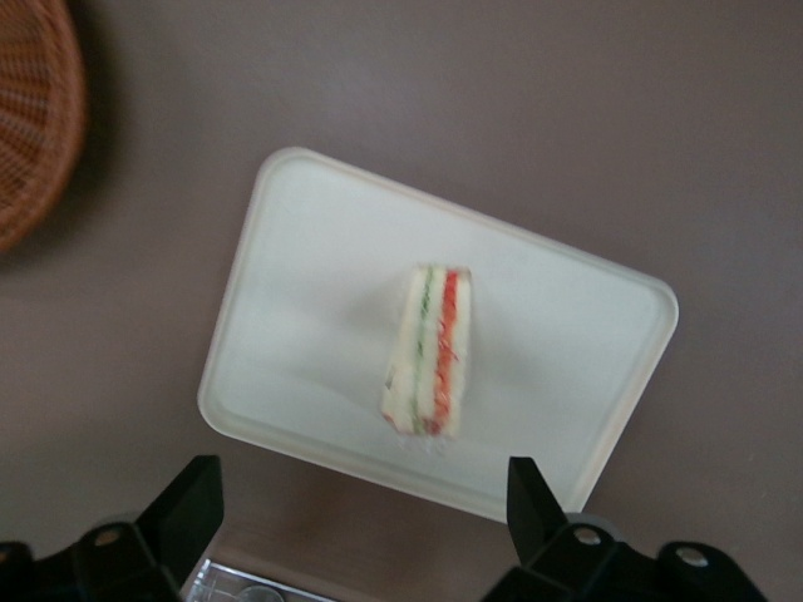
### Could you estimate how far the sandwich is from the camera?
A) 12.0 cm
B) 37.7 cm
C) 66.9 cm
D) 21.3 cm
B)

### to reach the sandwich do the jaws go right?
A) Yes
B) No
A)

